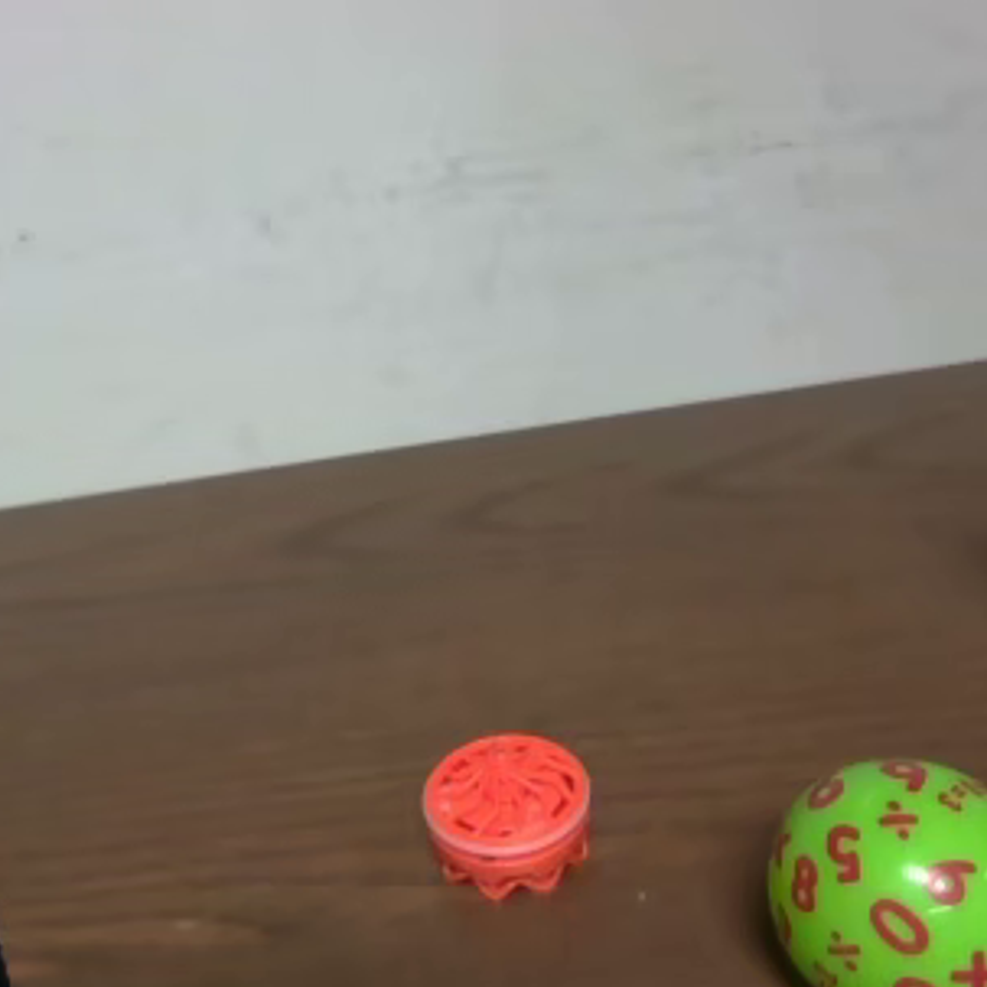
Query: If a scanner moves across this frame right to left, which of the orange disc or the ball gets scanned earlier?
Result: The ball.
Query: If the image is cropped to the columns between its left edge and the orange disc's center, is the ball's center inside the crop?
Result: No.
